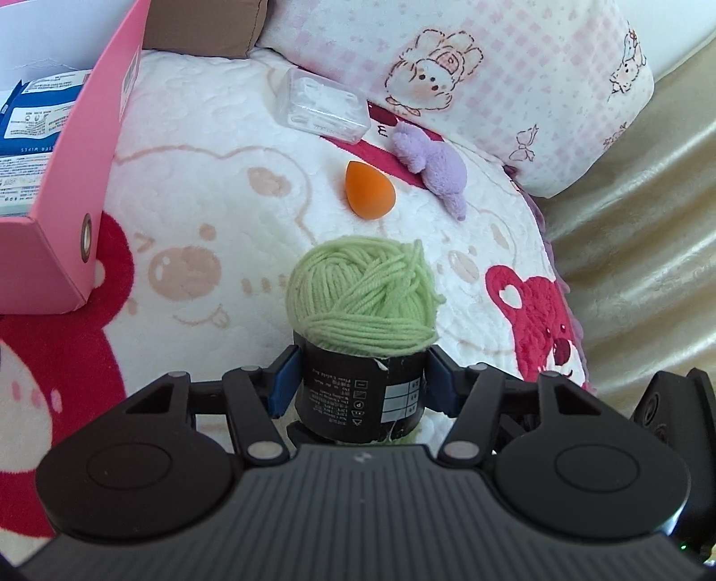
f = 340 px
Q1. If the two objects were slid sideways until they lined up along the camera's line of sight, which would be blocked from view, the green yarn ball or the orange sponge?
A1. the orange sponge

Q2. If depth keying removed only the more distant of the purple plush toy and the green yarn ball, would the green yarn ball disappear from the picture?
A2. no

Q3. If a loop walks image rows from top to bottom, which of the purple plush toy or the green yarn ball does it hit first?
A3. the purple plush toy

